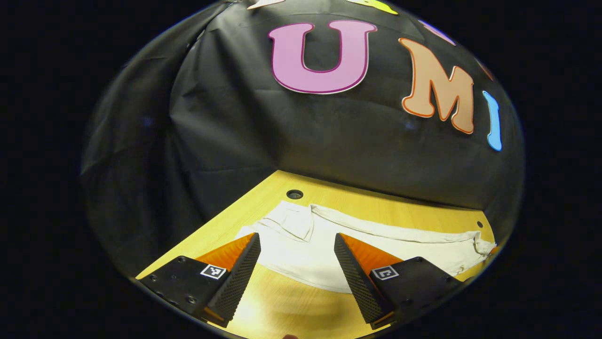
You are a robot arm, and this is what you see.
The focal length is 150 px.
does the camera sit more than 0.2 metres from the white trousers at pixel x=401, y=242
Yes.
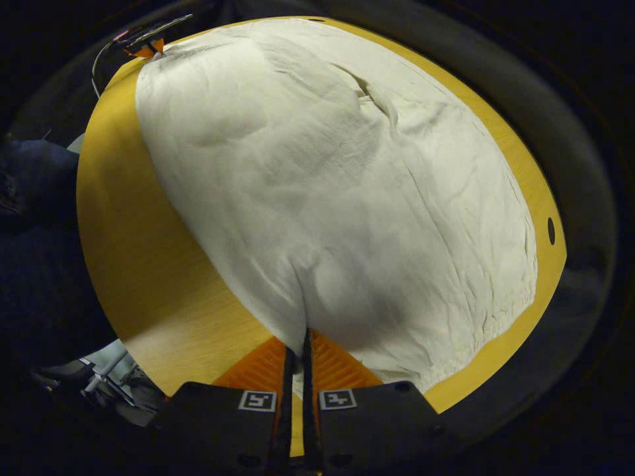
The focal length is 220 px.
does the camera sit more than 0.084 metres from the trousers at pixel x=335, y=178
Yes.
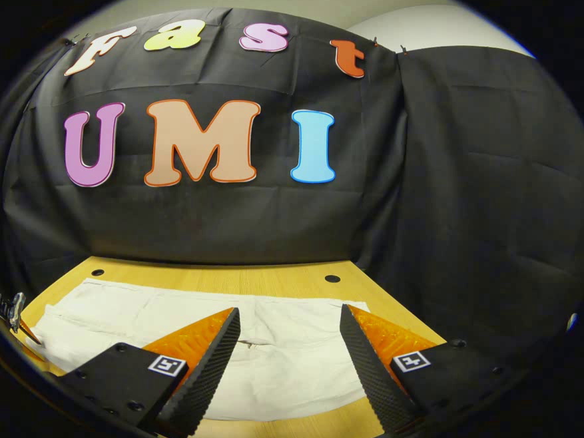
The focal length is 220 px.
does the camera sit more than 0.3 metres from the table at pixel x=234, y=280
Yes.
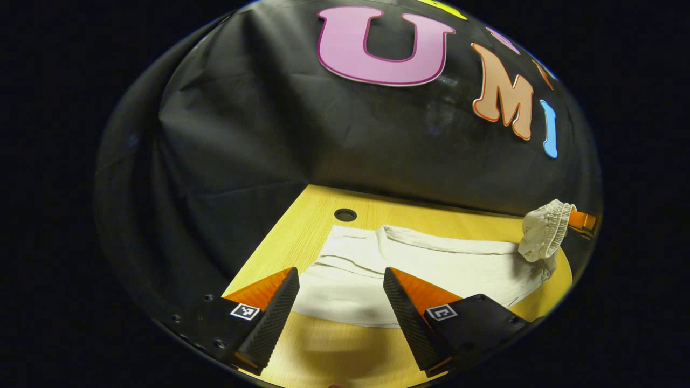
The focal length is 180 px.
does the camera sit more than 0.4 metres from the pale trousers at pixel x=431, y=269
No.
